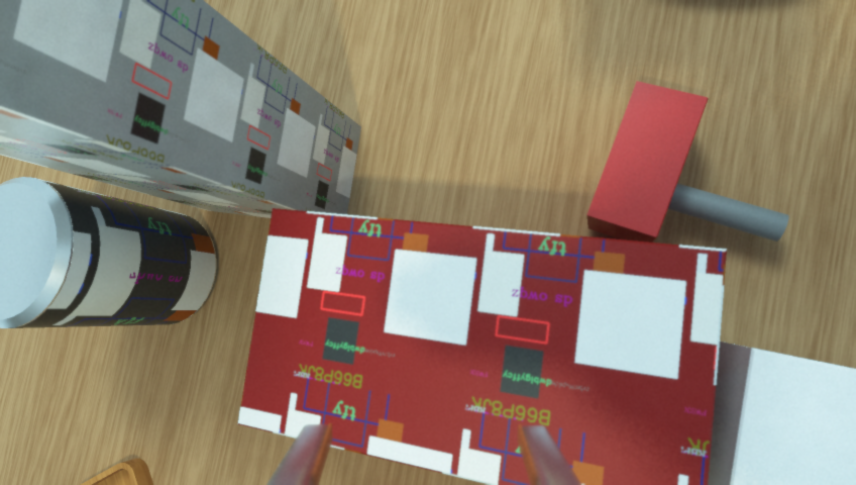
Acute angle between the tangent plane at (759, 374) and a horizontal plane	0°
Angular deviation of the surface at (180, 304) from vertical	0°
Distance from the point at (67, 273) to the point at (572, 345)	22.9 cm
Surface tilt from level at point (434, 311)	0°
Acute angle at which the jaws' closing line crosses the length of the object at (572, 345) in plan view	7°
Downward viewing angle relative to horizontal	71°
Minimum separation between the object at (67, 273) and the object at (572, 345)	9.4 cm
